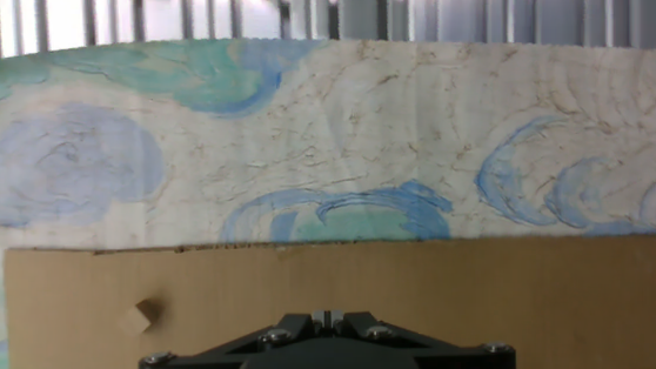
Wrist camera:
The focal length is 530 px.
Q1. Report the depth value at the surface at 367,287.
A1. 439 mm

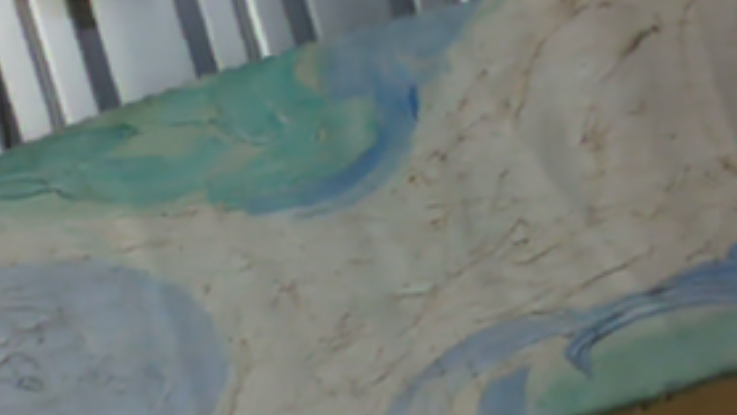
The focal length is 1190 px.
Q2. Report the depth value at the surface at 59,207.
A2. 445 mm

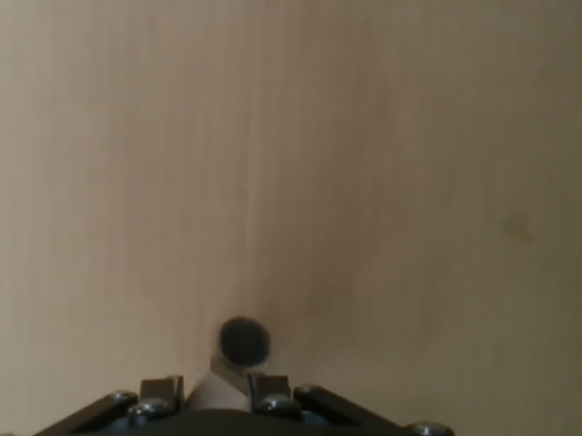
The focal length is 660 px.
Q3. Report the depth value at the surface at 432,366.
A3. 290 mm

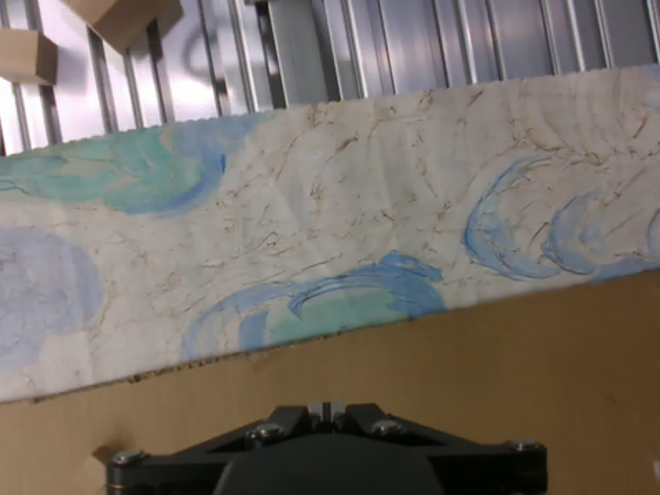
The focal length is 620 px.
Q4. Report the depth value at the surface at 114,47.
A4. 429 mm

